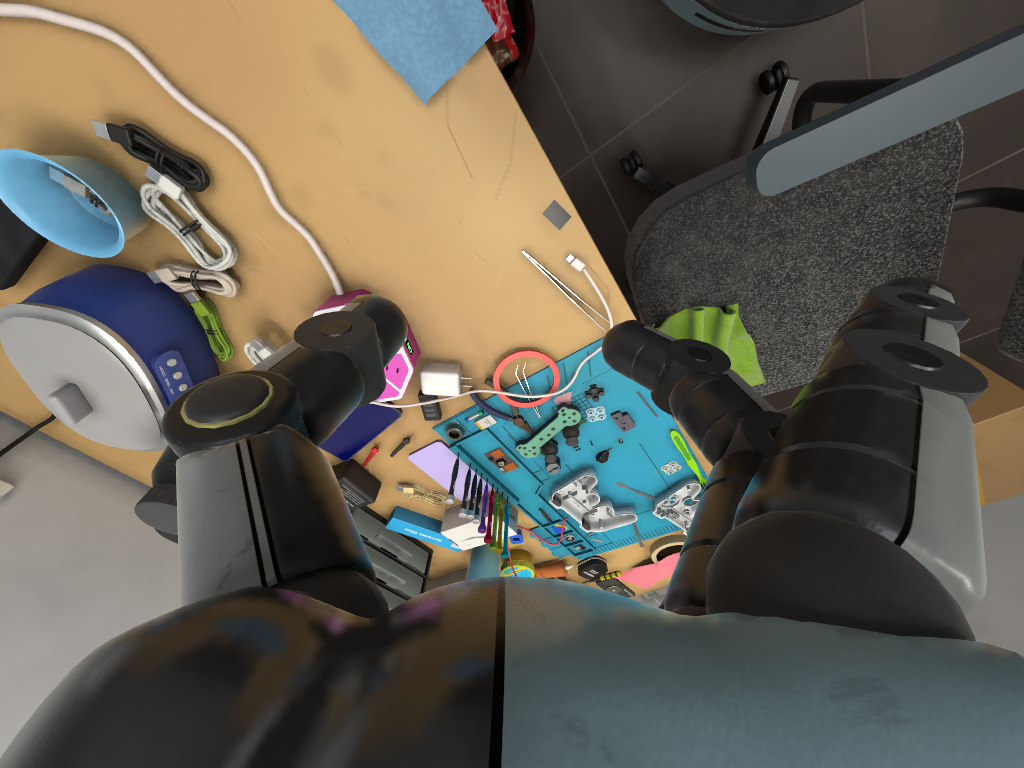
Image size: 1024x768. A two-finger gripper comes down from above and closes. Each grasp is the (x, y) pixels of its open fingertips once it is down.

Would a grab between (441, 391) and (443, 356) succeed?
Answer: Yes

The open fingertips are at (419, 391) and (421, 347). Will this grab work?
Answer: No

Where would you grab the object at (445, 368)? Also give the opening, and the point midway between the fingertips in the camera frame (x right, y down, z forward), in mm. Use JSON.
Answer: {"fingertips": [[449, 350], [451, 398]], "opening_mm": 77, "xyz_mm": [-80, -11, 491]}

